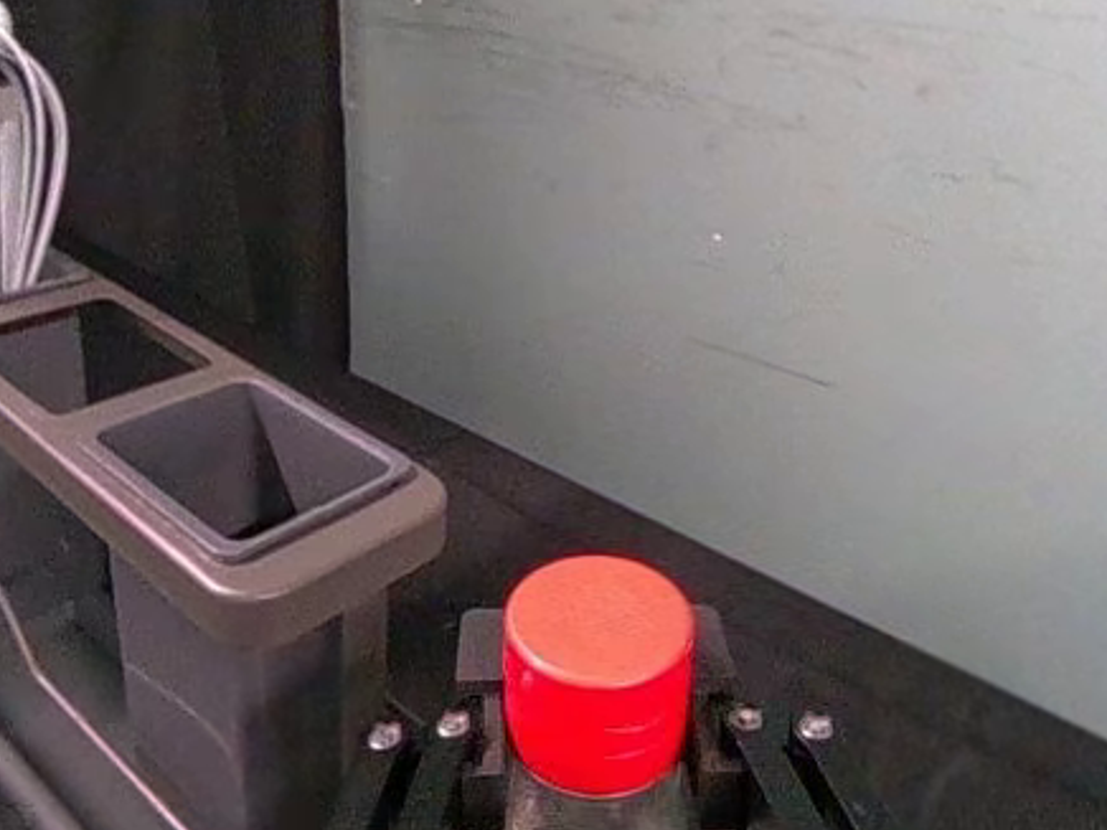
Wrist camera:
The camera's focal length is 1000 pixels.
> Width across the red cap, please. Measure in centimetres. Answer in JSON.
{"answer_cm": 2.4}
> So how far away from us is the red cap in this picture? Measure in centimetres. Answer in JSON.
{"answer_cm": 12.0}
